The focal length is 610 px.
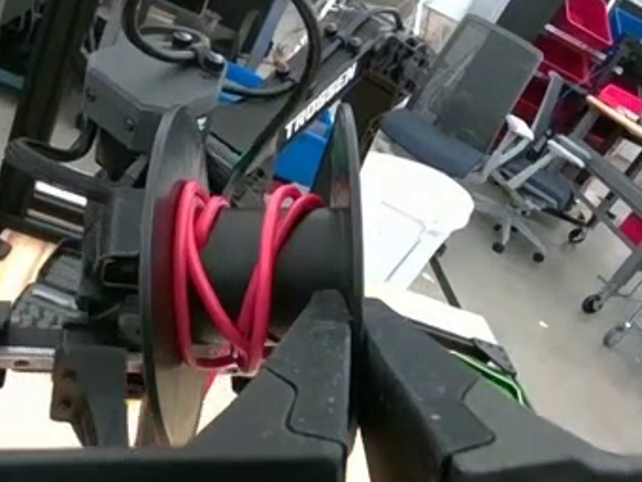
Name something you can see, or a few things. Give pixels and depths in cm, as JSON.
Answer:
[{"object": "black spool", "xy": [235, 280], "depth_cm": 11.6}]

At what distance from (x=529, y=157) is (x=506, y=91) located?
0.776 meters

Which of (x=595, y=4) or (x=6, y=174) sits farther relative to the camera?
(x=595, y=4)

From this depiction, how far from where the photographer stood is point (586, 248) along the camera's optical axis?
4.545 m

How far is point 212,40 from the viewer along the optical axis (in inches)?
125.58

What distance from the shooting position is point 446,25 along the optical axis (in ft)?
16.282

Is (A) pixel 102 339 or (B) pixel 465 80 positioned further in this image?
(B) pixel 465 80

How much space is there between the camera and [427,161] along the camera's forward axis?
2.922 m

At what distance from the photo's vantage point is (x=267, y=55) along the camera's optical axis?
10.469 ft

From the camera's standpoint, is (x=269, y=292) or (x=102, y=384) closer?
(x=269, y=292)

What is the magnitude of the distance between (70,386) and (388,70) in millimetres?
400

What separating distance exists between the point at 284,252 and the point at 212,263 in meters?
0.014

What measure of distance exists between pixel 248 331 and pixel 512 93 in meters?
3.188

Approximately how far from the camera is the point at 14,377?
0.547 meters

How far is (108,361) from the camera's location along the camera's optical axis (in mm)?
270

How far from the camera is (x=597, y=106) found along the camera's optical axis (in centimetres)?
391.0

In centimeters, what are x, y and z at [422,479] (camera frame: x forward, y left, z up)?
(6.8, -1.1, -2.6)

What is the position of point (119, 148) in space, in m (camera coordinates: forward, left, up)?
(0.304, 0.102, 0.047)
